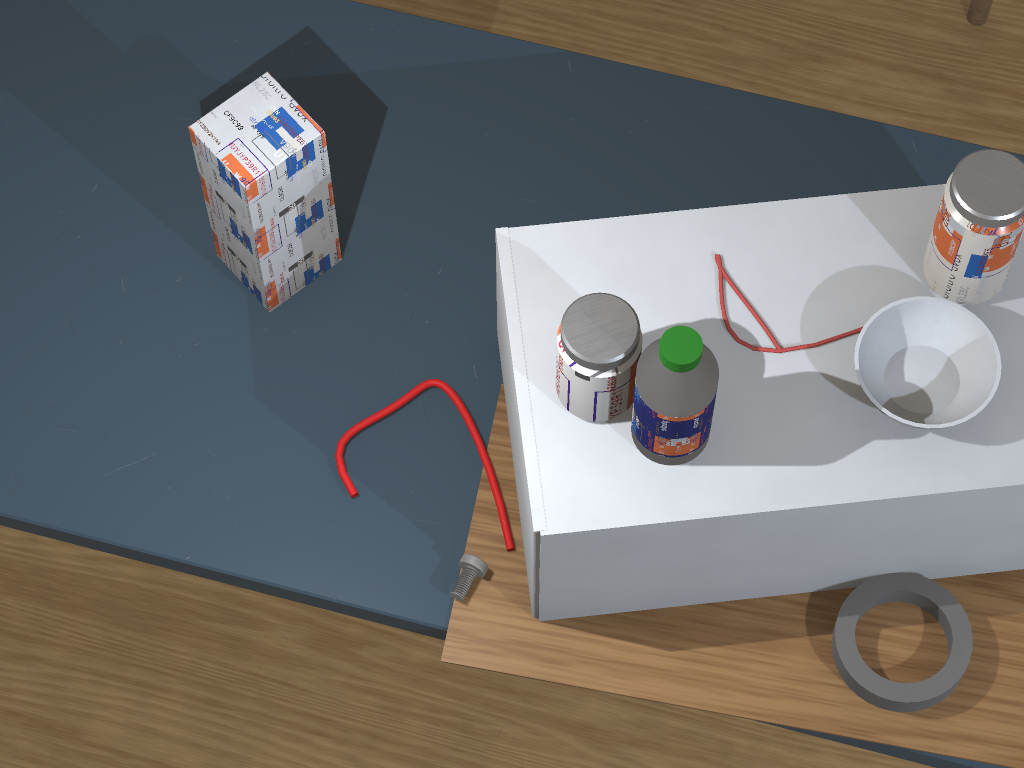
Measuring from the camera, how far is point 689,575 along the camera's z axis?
6.404ft

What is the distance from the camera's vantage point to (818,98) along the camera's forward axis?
331.6cm

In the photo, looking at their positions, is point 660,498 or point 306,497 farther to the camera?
point 306,497

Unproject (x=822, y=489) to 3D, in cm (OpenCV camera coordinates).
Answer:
(22.7, 7.7, 185.9)

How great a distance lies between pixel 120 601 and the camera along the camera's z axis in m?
3.02

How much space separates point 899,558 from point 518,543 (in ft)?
0.99

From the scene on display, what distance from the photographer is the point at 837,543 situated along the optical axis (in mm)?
1926

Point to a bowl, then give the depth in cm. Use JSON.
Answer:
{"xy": [927, 362], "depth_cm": 189.9}

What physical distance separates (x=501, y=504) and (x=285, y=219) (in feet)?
0.94

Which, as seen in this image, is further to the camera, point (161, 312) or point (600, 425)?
point (161, 312)

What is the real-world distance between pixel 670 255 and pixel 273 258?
335 millimetres

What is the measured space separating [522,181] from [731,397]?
376 millimetres

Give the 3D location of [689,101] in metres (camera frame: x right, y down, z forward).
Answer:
(0.155, -0.246, 2.215)

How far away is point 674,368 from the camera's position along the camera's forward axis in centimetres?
175.4

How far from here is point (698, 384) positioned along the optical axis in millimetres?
1772

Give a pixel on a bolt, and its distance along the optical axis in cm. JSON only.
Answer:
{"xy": [468, 575], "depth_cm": 200.6}

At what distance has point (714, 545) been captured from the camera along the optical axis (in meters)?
1.90

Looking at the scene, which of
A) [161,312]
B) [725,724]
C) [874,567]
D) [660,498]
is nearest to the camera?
[660,498]

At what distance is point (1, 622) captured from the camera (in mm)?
3007
